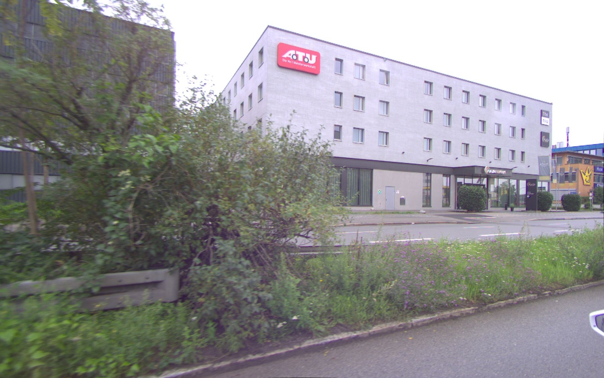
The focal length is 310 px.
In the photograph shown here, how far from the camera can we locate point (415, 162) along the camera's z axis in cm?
3484

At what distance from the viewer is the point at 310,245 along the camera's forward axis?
564 cm

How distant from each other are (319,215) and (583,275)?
519cm

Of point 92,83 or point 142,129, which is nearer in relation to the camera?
point 92,83

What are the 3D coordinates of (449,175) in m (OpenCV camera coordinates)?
(17.35, -1.81, 37.16)

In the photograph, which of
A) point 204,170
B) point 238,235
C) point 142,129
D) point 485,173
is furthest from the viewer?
point 485,173

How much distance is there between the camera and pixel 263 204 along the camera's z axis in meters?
3.41

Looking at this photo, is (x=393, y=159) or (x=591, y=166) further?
(x=591, y=166)

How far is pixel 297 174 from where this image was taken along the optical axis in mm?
4165

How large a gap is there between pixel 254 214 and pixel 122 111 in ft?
5.62

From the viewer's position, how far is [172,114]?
3336 mm

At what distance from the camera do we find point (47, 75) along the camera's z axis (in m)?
2.87

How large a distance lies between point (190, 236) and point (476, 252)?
482 centimetres

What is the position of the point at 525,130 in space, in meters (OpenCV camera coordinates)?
(31.59, -8.33, 44.26)

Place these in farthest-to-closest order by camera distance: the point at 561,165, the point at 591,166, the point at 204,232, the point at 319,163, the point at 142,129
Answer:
the point at 591,166, the point at 561,165, the point at 319,163, the point at 142,129, the point at 204,232

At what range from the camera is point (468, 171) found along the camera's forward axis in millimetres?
35538

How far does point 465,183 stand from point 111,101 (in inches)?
1384

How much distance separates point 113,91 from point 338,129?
1094 inches

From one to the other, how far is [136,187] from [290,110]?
2.11m

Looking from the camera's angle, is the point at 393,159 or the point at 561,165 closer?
the point at 393,159

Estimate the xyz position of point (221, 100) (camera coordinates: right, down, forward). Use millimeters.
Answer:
(-1083, -1141, 4061)

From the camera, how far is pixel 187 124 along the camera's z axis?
10.5 feet

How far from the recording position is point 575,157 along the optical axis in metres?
60.5
